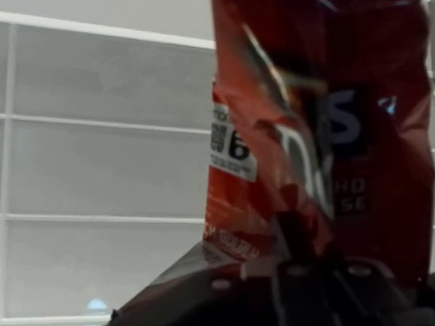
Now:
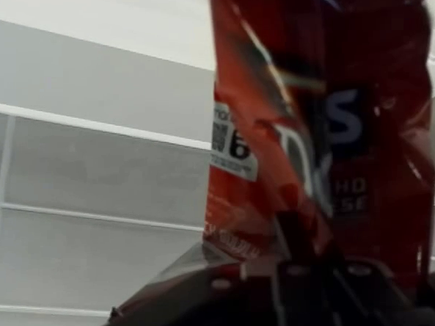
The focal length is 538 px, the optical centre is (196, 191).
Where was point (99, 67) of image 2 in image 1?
out of view
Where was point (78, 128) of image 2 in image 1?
[82, 33]
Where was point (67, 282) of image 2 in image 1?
[83, 190]
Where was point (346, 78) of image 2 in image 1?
moved
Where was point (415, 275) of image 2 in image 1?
on the gripper
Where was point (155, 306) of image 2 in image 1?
on the gripper
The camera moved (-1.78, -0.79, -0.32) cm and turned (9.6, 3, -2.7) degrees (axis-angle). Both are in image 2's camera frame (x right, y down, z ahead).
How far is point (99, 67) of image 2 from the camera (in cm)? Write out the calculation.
Same point in image 1: out of view, so can't triangulate
Depth: about 62.1 cm
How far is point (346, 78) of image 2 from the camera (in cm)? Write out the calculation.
Same point in image 1: it moved, so can't triangulate
Depth: about 12.8 cm
